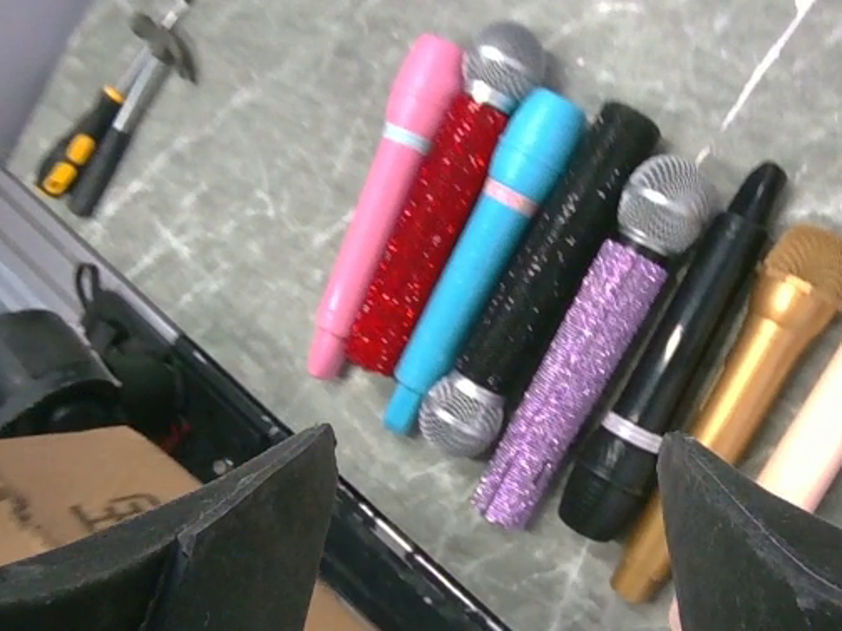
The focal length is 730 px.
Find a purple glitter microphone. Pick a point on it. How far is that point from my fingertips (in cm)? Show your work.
Where the fingertips would meet: at (494, 444), depth ≈ 14.9 cm
Purple glitter microphone: at (668, 201), depth ≈ 39.6 cm
Ahead = object depth - fingertip depth = 39.6 - 14.9 = 24.7 cm
Right of the fingertips ≈ 8.6 cm
Down from the fingertips ≈ -10.1 cm
Distance = sqrt(ahead^2 + right^2 + down^2) = sqrt(24.7^2 + 8.6^2 + (-10.1)^2) = 28.0 cm
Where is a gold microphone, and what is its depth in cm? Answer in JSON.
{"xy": [807, 271], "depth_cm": 37.7}
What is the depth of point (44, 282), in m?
0.606
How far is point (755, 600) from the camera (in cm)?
8.6
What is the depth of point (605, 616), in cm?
45.2
